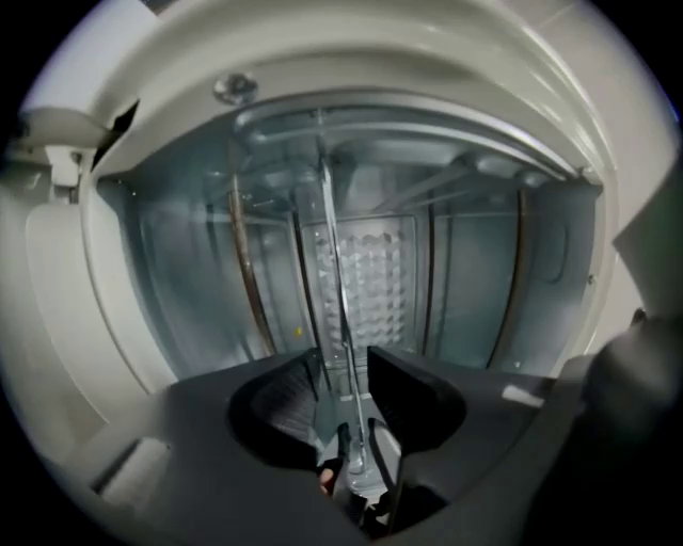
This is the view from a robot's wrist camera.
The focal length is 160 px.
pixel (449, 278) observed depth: 20 cm
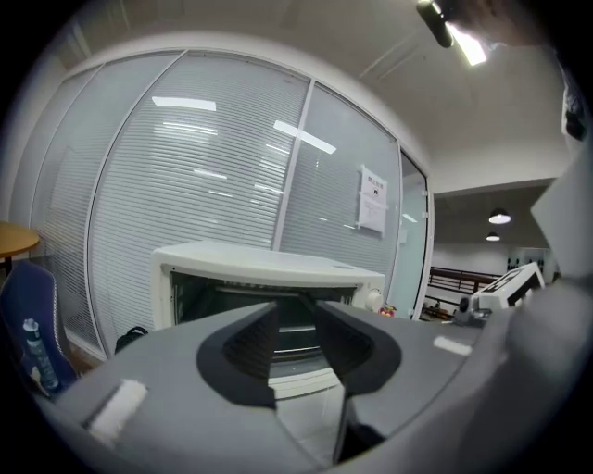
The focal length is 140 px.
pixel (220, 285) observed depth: 36 cm
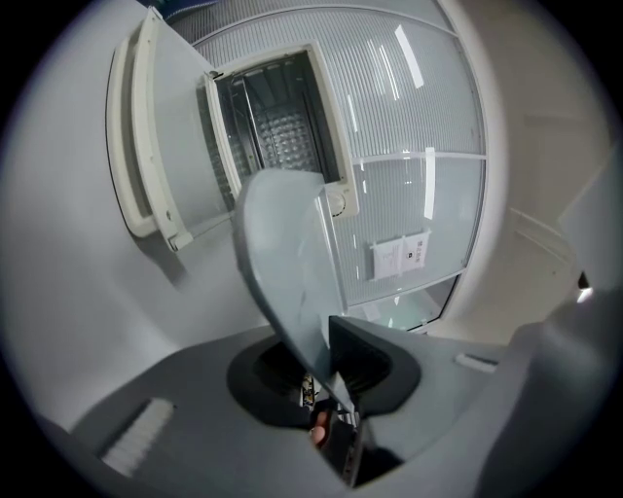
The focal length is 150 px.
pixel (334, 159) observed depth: 28 cm
